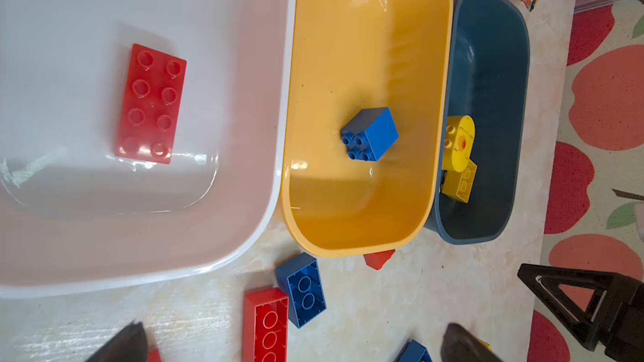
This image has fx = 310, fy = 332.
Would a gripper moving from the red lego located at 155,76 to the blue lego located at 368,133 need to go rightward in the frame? yes
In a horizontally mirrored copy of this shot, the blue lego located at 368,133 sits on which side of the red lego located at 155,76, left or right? left
